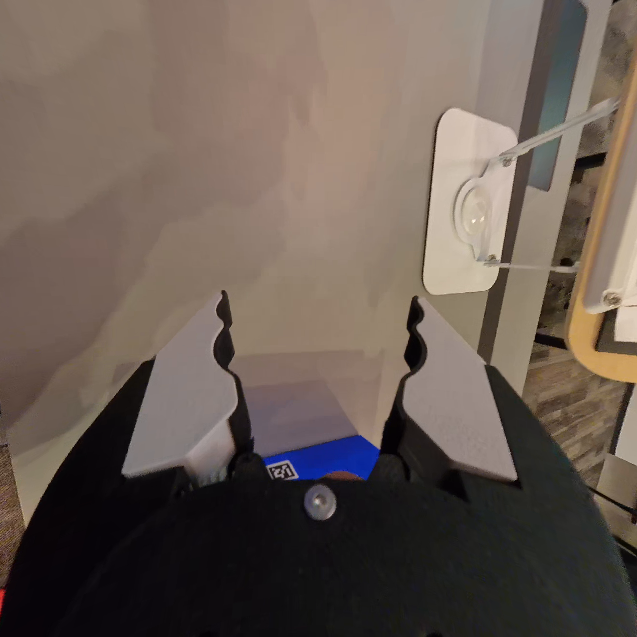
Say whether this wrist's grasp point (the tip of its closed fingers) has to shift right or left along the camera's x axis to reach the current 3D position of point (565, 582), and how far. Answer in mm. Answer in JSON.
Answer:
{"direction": "right", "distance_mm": 40}

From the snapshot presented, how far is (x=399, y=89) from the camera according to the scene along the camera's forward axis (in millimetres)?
290

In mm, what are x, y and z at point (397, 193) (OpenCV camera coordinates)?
(94, -148, 318)

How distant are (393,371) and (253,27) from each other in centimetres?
38.4

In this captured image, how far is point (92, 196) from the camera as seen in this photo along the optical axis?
195 mm

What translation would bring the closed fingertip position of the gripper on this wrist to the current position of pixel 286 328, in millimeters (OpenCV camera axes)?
(-35, 26, 135)

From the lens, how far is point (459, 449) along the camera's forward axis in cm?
6.2

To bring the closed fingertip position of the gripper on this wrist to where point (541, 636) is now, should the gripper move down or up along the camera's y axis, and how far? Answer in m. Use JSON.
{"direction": "down", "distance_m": 0.058}

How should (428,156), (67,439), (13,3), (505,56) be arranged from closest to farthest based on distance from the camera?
(13,3) < (67,439) < (428,156) < (505,56)

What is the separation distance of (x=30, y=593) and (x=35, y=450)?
0.25 metres

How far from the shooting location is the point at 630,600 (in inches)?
1.69

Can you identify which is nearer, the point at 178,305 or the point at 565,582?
the point at 565,582

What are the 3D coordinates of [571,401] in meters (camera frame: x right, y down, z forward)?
(2.429, 0.800, 2.563)

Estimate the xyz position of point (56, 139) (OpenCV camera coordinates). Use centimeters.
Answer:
(-17.7, -12.1, 18.1)

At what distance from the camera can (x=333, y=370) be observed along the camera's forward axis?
328mm

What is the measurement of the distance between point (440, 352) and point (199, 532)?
8.1 centimetres

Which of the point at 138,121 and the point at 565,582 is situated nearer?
the point at 565,582

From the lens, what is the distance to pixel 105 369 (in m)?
0.22

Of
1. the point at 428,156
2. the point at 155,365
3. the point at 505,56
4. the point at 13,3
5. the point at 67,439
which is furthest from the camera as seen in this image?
the point at 505,56

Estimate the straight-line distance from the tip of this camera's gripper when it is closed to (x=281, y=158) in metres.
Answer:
0.17

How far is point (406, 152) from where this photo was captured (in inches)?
12.26

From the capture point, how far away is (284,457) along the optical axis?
1.009ft

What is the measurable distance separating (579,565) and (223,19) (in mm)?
341

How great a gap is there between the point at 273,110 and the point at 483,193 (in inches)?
11.72

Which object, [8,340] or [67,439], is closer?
[8,340]

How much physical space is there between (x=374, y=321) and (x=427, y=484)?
280 millimetres

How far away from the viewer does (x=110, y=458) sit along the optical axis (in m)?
0.06
